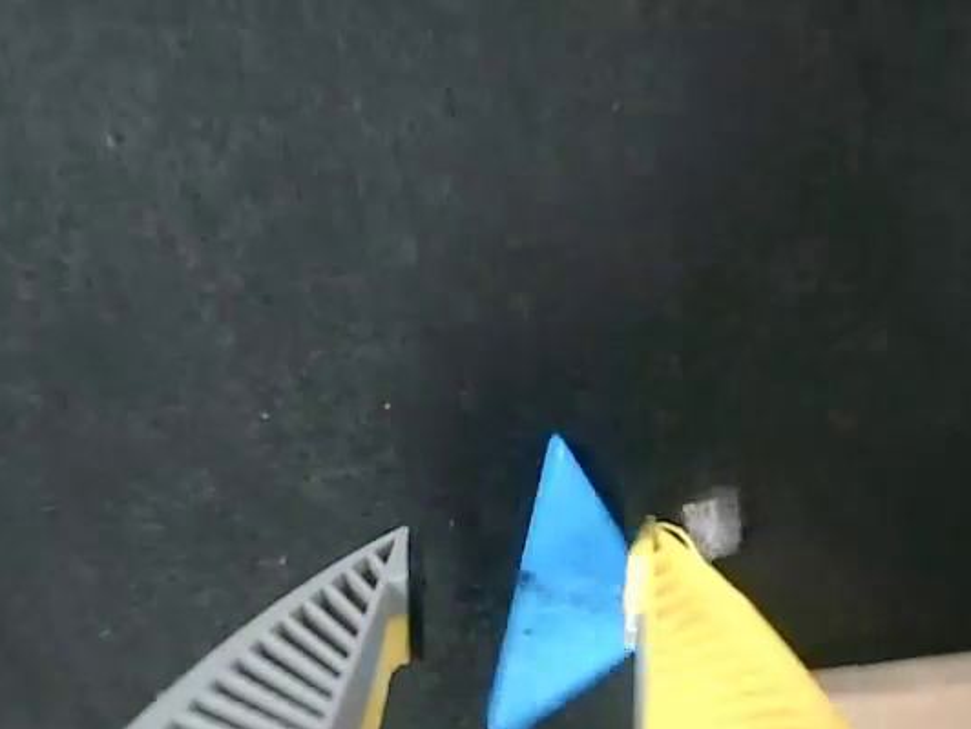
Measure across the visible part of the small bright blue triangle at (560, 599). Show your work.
Actual size ≈ 1.6 cm
Edge pixels: (515, 589), (622, 613)
Size in the image = sqrt((622 - 515)^2 + (613 - 589)^2) = 110 px
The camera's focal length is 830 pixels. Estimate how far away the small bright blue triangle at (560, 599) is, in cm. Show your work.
Depth = focal length * actual size / size in the image = 830 * 1.6 / 110 = 12.1 cm
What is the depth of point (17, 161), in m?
0.118
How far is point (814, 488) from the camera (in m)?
0.116
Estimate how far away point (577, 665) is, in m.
0.121
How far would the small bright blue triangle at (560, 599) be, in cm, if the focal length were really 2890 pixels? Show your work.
Depth = focal length * actual size / size in the image = 2890 * 1.6 / 110 = 42.0 cm
